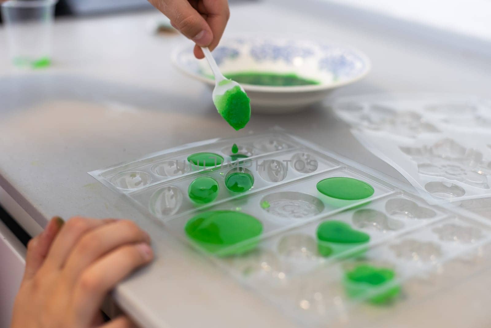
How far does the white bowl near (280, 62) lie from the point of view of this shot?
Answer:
0.780 m.
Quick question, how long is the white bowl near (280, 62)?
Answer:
0.200 m.
